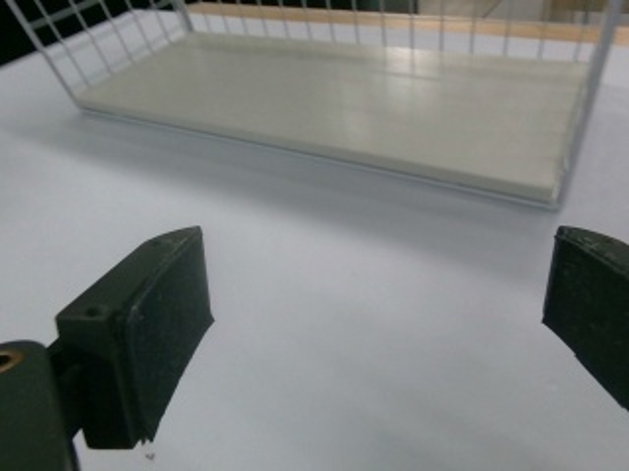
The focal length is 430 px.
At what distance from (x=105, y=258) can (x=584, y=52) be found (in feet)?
1.227

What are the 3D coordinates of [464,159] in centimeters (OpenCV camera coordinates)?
(8.5, -4.3, 23.4)

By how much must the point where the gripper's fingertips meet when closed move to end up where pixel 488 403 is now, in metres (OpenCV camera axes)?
(0.044, 0.055, 0.038)

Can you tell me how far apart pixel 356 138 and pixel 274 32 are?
0.963 feet

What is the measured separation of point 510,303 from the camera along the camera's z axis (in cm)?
17.7

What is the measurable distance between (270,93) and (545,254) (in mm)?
237

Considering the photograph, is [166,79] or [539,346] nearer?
[539,346]

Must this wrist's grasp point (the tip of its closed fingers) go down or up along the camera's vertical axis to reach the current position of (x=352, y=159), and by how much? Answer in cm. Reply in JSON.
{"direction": "up", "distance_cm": 5.4}

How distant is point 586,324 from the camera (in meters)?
0.082

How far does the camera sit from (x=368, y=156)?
25.9 cm

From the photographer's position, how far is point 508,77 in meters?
0.290

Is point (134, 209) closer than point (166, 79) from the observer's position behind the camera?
Yes

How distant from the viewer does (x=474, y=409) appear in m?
0.149

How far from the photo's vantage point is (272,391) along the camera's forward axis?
0.172 m

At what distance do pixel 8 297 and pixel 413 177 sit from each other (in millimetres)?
236

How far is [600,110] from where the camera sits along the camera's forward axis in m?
0.261

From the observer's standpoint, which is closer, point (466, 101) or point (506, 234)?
point (506, 234)

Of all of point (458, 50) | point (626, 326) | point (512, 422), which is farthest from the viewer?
point (458, 50)

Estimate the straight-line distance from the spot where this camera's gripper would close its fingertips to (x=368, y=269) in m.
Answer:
0.097

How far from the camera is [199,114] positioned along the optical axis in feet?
1.088

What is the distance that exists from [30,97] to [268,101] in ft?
0.991

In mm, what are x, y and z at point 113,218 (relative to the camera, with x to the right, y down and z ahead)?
(-126, -11, 282)

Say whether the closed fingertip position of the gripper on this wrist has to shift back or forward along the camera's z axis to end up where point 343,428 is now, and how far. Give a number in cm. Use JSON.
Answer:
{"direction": "forward", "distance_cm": 4.4}

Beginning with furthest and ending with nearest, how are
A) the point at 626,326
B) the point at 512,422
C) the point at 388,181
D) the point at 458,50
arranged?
the point at 458,50
the point at 388,181
the point at 512,422
the point at 626,326

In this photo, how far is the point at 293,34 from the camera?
0.477 m

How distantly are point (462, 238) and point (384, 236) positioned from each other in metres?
0.040

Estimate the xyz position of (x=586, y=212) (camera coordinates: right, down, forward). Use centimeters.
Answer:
(13.7, -1.1, 20.2)
